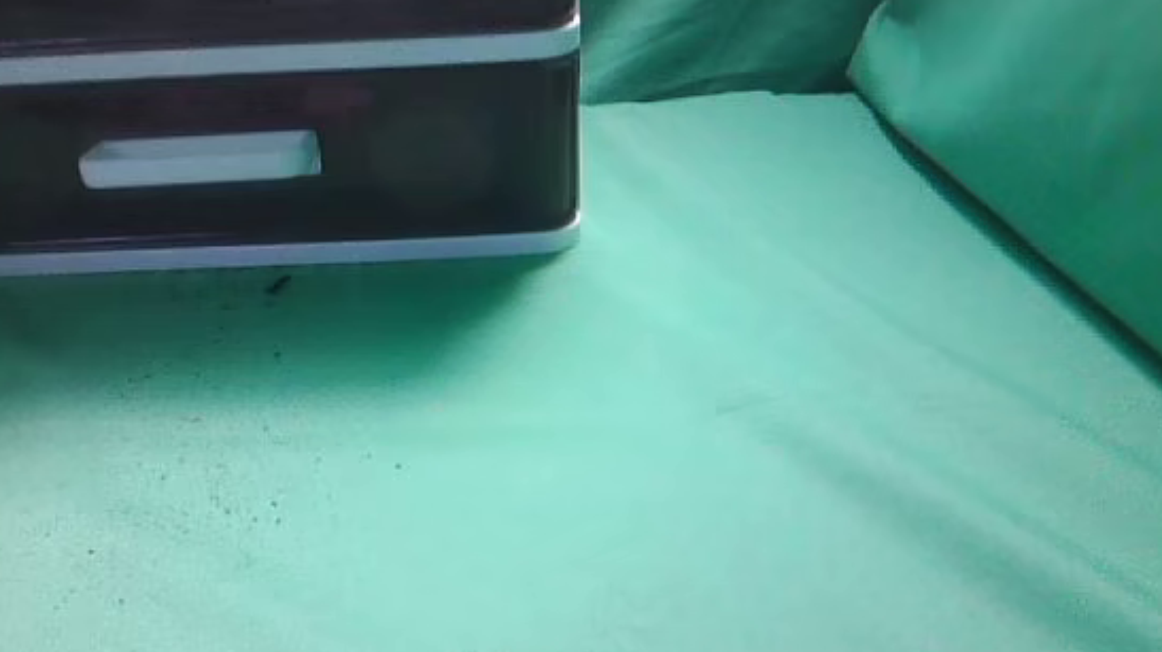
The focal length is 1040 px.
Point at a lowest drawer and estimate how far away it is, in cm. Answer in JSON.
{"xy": [217, 164], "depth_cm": 45.6}
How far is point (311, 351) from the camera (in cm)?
44.1
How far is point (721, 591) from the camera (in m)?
0.32
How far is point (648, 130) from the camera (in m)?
0.61
